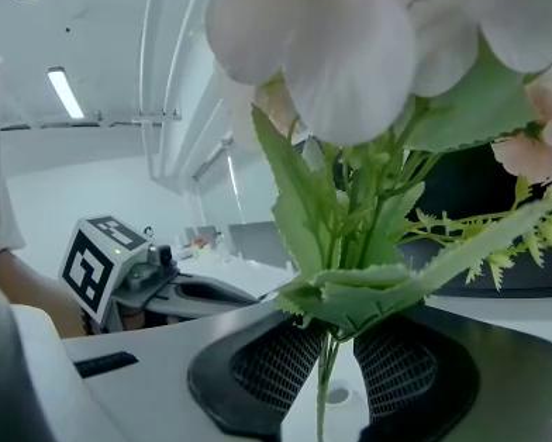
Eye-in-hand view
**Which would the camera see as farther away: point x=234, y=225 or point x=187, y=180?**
point x=187, y=180

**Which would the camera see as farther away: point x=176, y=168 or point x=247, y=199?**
point x=176, y=168

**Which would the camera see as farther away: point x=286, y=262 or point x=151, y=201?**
point x=151, y=201

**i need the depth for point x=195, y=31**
0.83 metres

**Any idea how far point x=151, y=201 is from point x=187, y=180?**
0.70 metres

